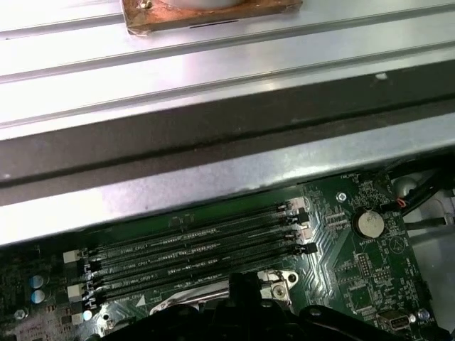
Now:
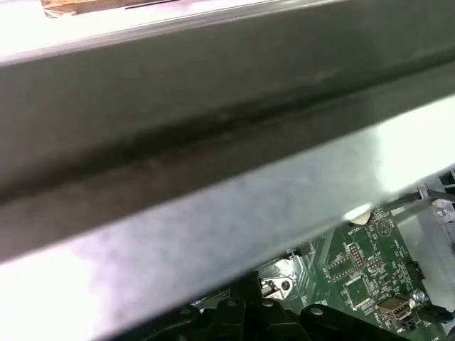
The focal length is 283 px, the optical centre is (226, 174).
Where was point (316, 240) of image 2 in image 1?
[326, 244]
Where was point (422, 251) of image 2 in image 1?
[439, 275]
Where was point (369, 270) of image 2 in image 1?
[375, 280]
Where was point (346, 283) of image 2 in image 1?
[350, 288]
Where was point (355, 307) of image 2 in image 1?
[355, 311]
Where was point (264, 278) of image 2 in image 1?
[273, 268]
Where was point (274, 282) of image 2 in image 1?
[282, 273]
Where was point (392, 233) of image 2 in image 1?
[405, 251]
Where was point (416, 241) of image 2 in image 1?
[433, 264]
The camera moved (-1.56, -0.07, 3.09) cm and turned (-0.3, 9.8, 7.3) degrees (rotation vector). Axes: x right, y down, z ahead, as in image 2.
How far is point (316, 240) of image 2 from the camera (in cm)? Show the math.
Match in image 1: (326, 244)
Lens distortion: small
Without the rotation = (326, 244) rotated by (0.3, -9.8, -7.3) degrees = (282, 230)
Disparity in x = 282 - 316 = -34 px
Pixels from centre = 282 - 226 = 56 px
Depth = (focal length * move right - pixels from centre * move ahead) / disparity = (283 * (-1.56) - 56 * 3.09) / (-34) = (-441.48 - 173.04) / (-34) = -614.52 / (-34) = 18.1 cm
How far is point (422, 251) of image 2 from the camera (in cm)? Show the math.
Match in image 1: (439, 275)
Lens distortion: small
Without the rotation = (439, 275) rotated by (0.3, -9.8, -7.3) degrees = (380, 241)
Disparity in x = 380 - 422 = -42 px
Pixels from centre = 380 - 226 = 154 px
Depth = (focal length * move right - pixels from centre * move ahead) / disparity = (283 * (-1.56) - 154 * 3.09) / (-42) = (-441.48 - 475.86) / (-42) = -917.34 / (-42) = 21.8 cm
